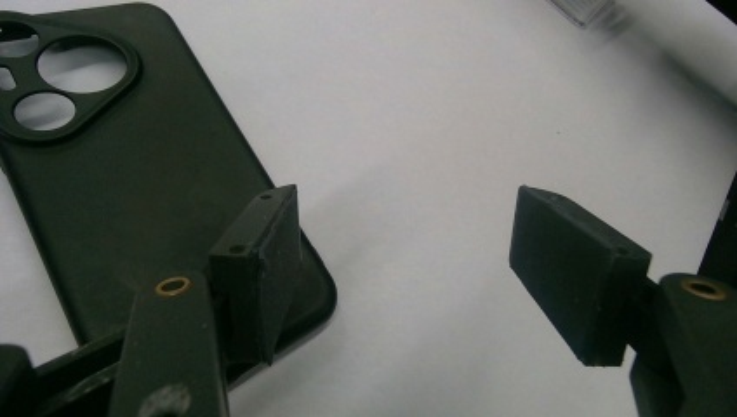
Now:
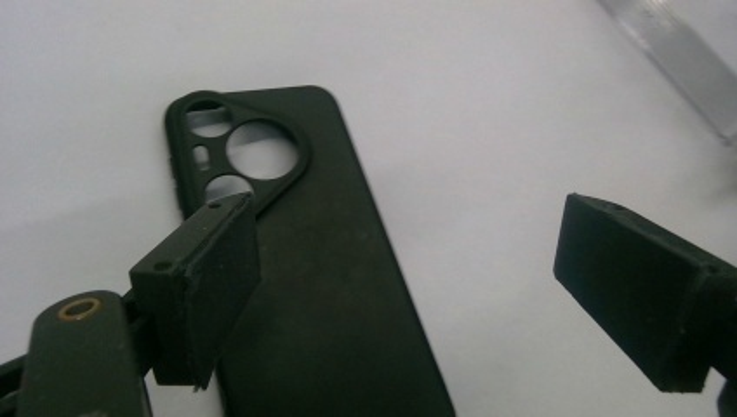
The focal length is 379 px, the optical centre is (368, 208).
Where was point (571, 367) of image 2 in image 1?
[451, 230]
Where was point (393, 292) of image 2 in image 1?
[250, 181]
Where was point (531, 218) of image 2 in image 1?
[397, 106]
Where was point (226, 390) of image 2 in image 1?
[64, 292]
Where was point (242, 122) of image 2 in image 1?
[54, 40]
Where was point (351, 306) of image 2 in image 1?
[204, 199]
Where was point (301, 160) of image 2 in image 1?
[130, 72]
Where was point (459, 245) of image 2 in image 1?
[324, 138]
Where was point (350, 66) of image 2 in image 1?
out of view
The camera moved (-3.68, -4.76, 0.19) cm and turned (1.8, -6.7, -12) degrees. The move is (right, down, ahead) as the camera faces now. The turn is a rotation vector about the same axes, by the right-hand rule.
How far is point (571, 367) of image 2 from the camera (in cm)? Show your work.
In image 1: (451, 230)
Lens distortion: small
Corrected for the turn = (451, 230) rotated by (-1.8, 6.7, 12) degrees = (491, 265)
Disparity in y = 265 - 367 = -102 px
Pixels from centre = 265 - 208 = 57 px
Depth = (focal length * move down - pixels from centre * move ahead) / disparity = (379 * (-4.76) - 57 * 0.19) / (-102) = (-1804.04 - 10.83) / (-102) = -1814.87 / (-102) = 17.8 cm
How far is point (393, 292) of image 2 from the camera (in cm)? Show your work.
In image 1: (250, 181)
Lens distortion: small
Corrected for the turn = (250, 181) rotated by (-1.8, 6.7, 12) degrees = (304, 175)
Disparity in y = 175 - 292 = -117 px
Pixels from centre = 175 - 208 = -33 px
Depth = (focal length * move down - pixels from centre * move ahead) / disparity = (379 * (-4.76) - (-33) * 0.19) / (-117) = (-1804.04 - (-6.27)) / (-117) = -1797.77 / (-117) = 15.4 cm
